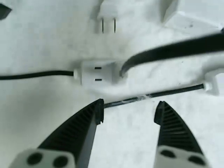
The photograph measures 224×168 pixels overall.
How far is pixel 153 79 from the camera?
18.3cm

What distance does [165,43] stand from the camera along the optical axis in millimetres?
182

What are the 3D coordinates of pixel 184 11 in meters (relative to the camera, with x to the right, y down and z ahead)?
(0.065, -0.069, 0.149)

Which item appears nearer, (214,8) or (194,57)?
(214,8)

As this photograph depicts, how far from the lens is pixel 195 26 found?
16.1 cm

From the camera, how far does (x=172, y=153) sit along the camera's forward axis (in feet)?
0.249

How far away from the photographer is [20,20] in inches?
6.69

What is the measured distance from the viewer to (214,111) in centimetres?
19.0

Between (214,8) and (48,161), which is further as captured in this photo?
(214,8)

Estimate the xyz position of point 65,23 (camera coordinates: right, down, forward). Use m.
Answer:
(-0.054, -0.067, 0.173)

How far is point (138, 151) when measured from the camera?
0.187 m

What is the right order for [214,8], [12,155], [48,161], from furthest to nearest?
1. [12,155]
2. [214,8]
3. [48,161]

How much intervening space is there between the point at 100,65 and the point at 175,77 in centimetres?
8.8

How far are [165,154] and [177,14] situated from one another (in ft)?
0.424

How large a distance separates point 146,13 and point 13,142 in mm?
209

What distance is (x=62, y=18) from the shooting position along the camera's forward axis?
0.173 meters

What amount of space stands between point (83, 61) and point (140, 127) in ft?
0.331

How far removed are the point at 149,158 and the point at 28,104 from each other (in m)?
0.153

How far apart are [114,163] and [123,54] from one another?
0.127 m

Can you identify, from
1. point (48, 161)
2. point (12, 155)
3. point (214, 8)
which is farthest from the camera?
point (12, 155)

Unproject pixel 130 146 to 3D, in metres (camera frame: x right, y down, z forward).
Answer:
(0.017, 0.073, 0.186)

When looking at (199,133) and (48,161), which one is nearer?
(48,161)

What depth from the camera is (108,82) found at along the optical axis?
0.542ft
